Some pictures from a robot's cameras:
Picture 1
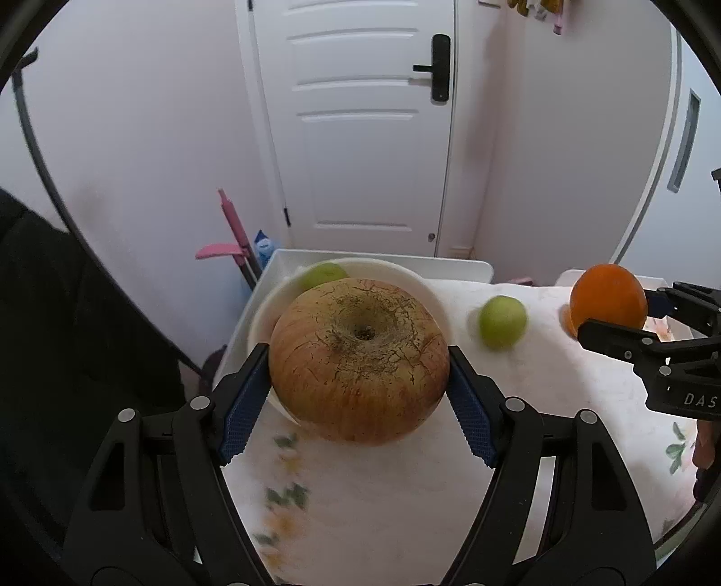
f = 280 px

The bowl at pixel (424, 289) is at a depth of 291 millimetres.
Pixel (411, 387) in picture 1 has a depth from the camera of 78 millimetres.
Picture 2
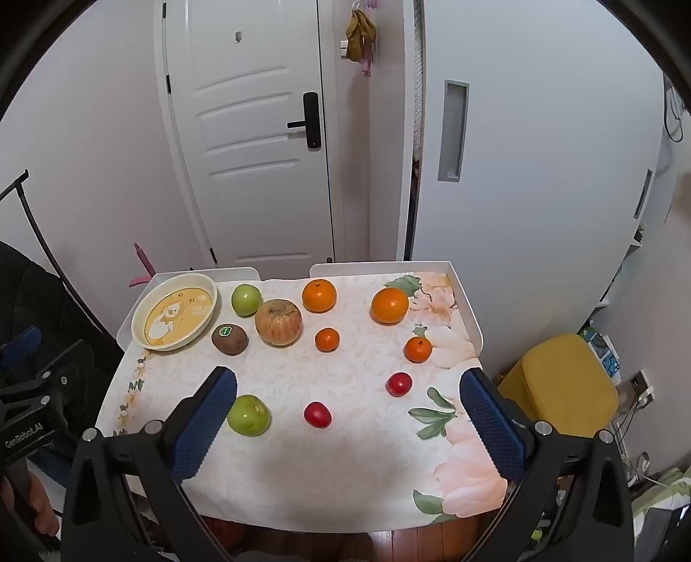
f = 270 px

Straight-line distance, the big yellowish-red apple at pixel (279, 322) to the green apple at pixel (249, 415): 139 millimetres.
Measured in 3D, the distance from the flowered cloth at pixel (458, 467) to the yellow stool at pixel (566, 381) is 666 millimetres.
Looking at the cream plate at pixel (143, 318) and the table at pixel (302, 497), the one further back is the cream plate.
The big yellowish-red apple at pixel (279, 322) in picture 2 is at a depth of 371 millimetres.
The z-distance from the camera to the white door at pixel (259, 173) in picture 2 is 1155 millimetres.
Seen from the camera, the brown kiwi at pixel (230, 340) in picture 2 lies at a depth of 376 millimetres.
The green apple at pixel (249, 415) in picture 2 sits 289 millimetres from the camera.
